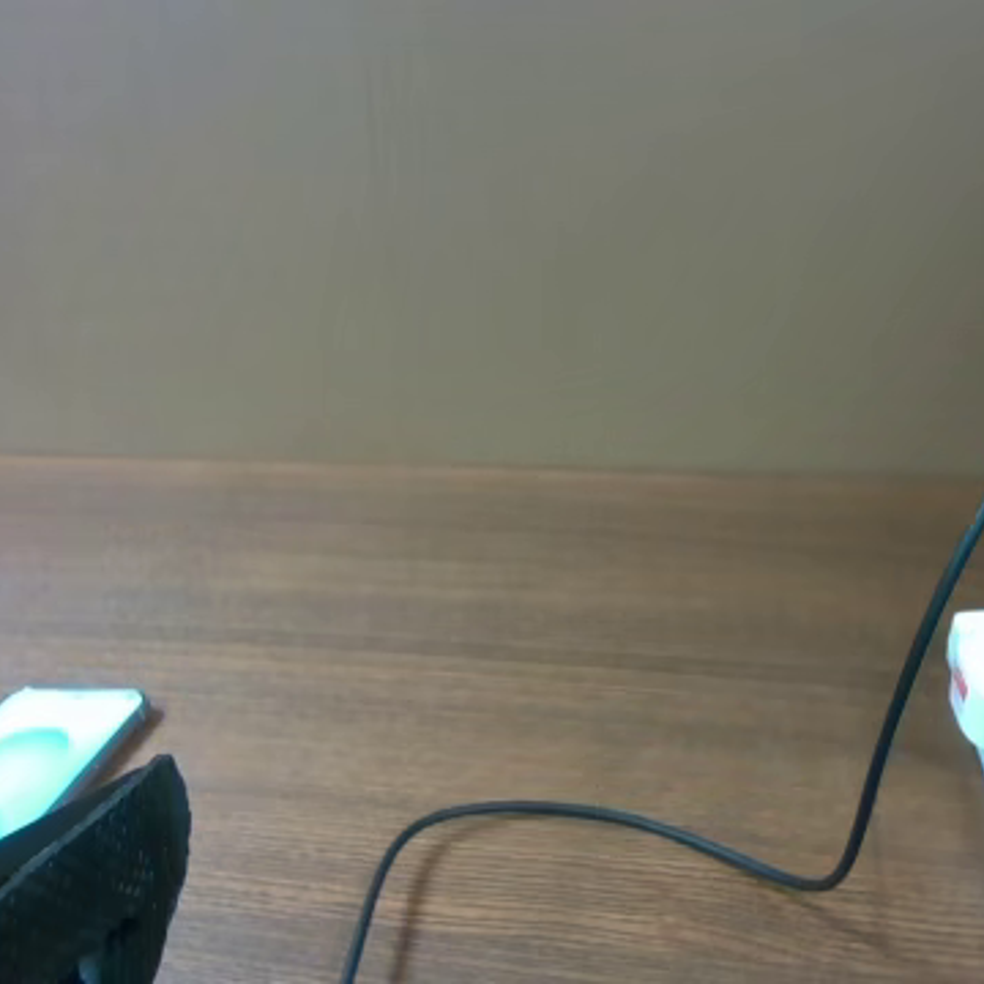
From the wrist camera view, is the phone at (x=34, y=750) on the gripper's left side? yep
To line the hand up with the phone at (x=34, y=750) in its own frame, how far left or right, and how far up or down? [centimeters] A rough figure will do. 25 cm to the left, 18 cm down.
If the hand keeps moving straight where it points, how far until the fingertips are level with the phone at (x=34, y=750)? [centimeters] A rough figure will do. Approx. 22 cm.
